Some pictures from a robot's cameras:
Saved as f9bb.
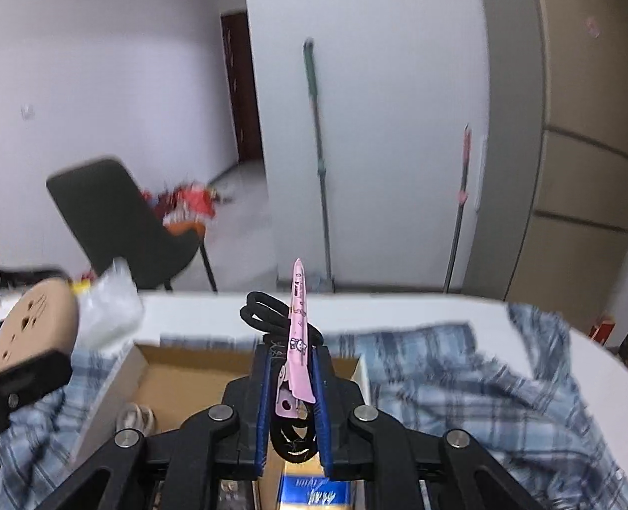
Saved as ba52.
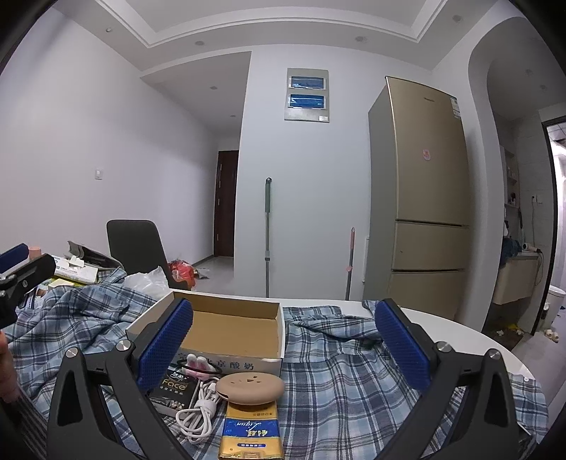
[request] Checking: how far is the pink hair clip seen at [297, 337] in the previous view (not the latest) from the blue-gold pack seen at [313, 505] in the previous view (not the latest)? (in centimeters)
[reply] 15.2
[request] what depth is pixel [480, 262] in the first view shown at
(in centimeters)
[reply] 117.8
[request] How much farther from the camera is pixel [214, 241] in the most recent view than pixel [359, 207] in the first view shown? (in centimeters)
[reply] 296.7
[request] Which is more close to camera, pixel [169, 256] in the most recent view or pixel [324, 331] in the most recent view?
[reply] pixel [324, 331] in the most recent view
